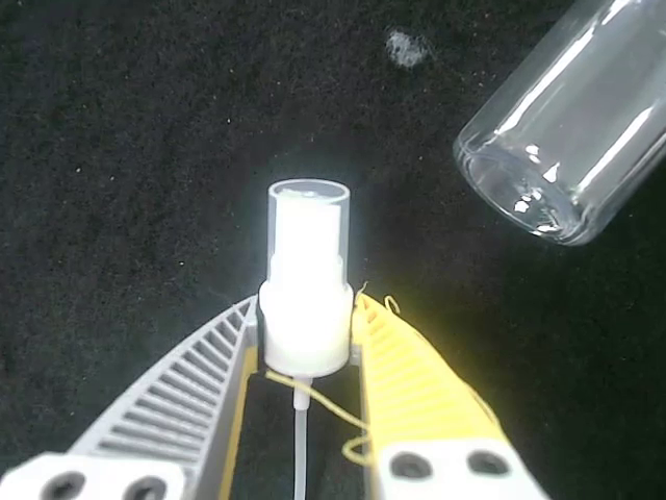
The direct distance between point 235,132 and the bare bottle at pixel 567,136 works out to nine centimetres.
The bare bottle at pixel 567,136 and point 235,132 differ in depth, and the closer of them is the bare bottle at pixel 567,136.
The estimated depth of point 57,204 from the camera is fifteen centimetres.
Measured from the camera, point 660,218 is fourteen centimetres away.
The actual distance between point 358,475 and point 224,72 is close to thirteen centimetres.
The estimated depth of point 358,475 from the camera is fourteen centimetres.
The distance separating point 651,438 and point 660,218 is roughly six centimetres.
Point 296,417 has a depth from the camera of fourteen centimetres.
